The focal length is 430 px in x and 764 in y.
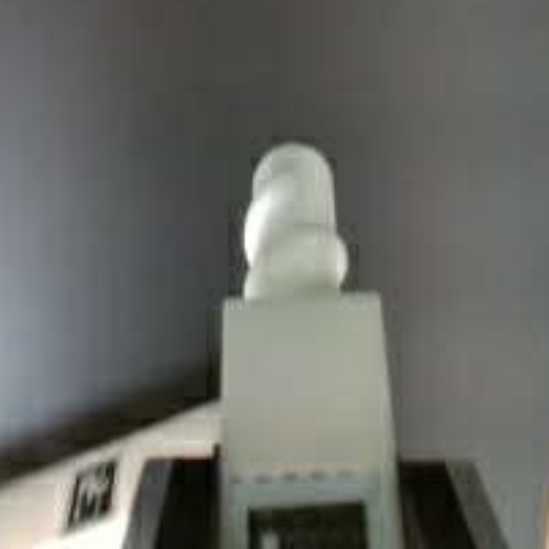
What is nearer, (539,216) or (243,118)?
(243,118)

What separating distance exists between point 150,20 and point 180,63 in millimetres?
14

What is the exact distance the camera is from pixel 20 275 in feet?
0.604

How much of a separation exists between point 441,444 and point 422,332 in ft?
0.160

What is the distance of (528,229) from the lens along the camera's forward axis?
0.700 ft

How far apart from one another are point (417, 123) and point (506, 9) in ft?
0.145

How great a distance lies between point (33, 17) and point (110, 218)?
0.166 feet

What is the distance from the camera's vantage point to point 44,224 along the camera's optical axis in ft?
0.587

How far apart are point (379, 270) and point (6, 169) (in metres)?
0.163

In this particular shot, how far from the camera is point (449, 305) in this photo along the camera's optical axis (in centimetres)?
22.0

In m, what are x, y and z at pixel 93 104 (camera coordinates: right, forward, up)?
(-0.071, 0.168, 0.037)

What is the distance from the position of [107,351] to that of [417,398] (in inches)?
6.29

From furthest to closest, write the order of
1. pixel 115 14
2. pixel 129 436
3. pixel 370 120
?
pixel 129 436, pixel 370 120, pixel 115 14

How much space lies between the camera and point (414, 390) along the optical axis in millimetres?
232

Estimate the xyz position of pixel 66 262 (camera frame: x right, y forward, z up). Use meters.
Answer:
(-0.089, 0.185, 0.003)

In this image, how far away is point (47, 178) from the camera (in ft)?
0.570

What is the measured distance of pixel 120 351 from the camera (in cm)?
20.1

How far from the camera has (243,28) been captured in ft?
0.550

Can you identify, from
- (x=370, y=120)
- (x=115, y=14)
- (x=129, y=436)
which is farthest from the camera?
(x=129, y=436)

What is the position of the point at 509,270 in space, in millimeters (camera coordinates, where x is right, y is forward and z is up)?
(120, 219, 1)

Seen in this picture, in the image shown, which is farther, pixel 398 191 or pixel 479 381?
pixel 479 381

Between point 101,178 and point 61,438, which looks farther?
point 61,438

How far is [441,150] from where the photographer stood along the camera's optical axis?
0.195 meters
